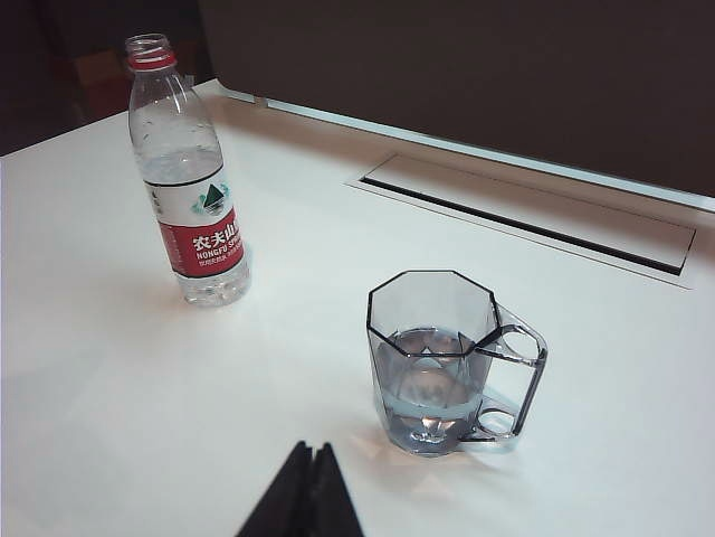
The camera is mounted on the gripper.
If the camera had to face away from the bottle at x=177, y=150, which way would it rotate, right or left?
a: left
b: right
Answer:
b
If I want a cropped picture showing the bottle at x=177, y=150 without the mug at x=438, y=327, should I cut from the right or left side?
a: left
b: right
Answer:
b
With pixel rows counted downward from the top edge, which has the larger row number, the bottle at x=177, y=150 or the mug at x=438, y=327?
a: the bottle
b: the mug
Answer:
b
Going from the bottom of the image toward the top, which do you get to later: the bottle at x=177, y=150 or the mug at x=438, y=327?
a: the mug
b: the bottle
Answer:
b
